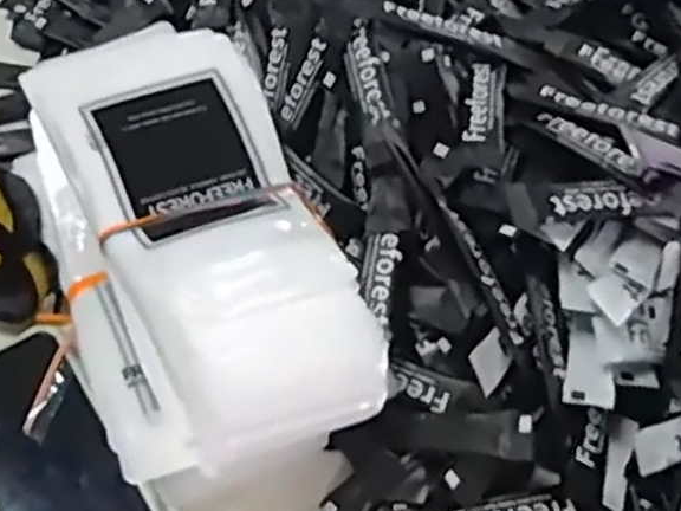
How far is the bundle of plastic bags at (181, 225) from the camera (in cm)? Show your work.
Opposite edges: (126, 35), (271, 466)
Physical span ≈ 25.6 cm
Span in the image = √((271 − 126)² + (466 − 35)²) = 455 px
Focal length ≈ 850 px
Depth = focal length × physical span / span in the image = 850 × 25.6 / 455 = 47.8 cm
